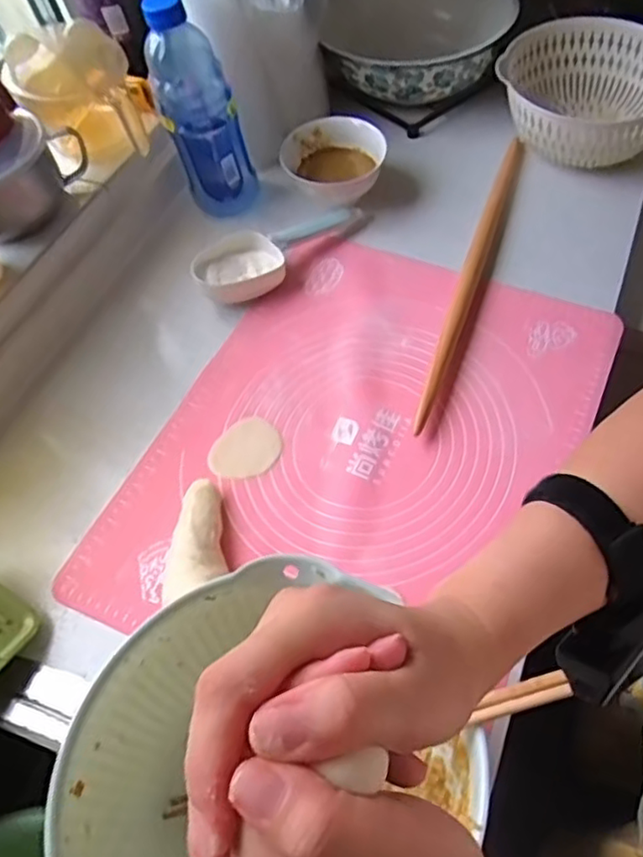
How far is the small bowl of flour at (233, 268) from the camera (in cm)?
75.7
